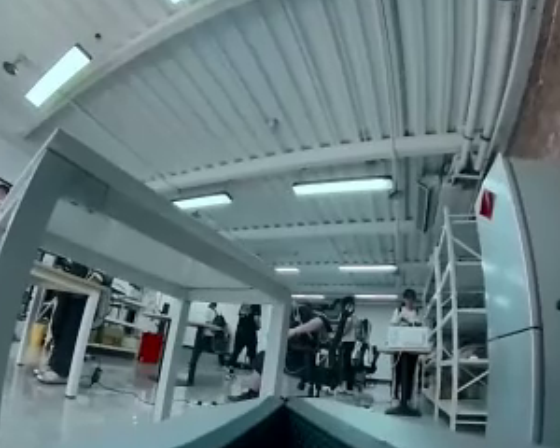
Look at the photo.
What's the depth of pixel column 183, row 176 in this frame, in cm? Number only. 416.6
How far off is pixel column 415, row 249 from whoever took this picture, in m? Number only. 4.537
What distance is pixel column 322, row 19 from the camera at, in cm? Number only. 202.1
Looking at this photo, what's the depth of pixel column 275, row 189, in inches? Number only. 167.5
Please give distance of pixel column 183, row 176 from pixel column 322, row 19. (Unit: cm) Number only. 292.3
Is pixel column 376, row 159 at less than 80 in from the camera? No.
